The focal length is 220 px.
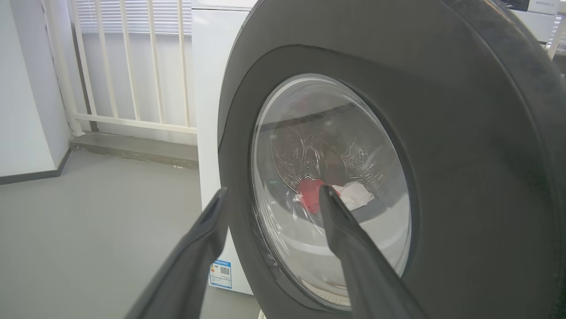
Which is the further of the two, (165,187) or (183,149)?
(183,149)

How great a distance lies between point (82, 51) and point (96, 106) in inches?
14.64

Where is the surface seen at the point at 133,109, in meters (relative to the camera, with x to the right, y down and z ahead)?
(-1.073, -0.439, 1.505)

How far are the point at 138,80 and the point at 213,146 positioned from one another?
1.38m

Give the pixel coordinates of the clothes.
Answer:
(311, 196)

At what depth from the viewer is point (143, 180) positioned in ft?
4.21

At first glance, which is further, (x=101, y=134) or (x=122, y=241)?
(x=101, y=134)

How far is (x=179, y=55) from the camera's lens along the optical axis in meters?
1.30

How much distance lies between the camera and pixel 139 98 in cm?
146.3

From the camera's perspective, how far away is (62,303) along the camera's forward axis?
0.56 metres

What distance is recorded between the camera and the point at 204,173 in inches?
19.03

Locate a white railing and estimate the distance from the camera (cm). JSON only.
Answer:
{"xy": [132, 67], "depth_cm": 136.7}

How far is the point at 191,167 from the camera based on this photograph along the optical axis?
146.6 centimetres

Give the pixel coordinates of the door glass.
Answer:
(331, 177)

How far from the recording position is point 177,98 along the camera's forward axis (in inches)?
56.35

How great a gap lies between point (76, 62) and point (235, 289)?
74.08 inches

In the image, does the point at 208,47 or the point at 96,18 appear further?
the point at 96,18

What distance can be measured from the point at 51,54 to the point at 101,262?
151.9 cm

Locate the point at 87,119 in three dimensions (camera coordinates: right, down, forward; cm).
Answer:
(-152.7, -39.6, 161.1)

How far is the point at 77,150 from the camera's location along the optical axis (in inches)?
64.92
